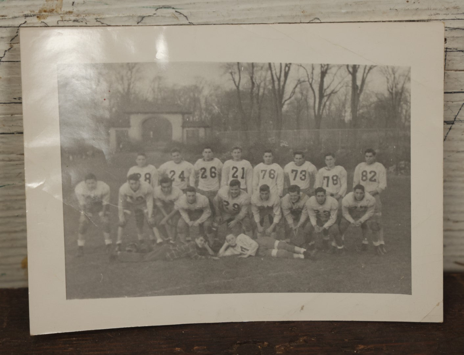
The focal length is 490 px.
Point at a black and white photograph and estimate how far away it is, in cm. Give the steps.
Pixel: (231, 172)
Edges: (27, 179), (439, 169)
Span in the image = sqrt((439 - 27)^2 + (179 - 169)^2) = 412 px
Physical span: about 12.4 cm
Depth = focal length * physical span / span in the image = 490 * 12.4 / 412 = 14.7 cm
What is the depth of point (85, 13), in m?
0.15
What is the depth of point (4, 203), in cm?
15.8
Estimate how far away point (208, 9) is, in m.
0.15
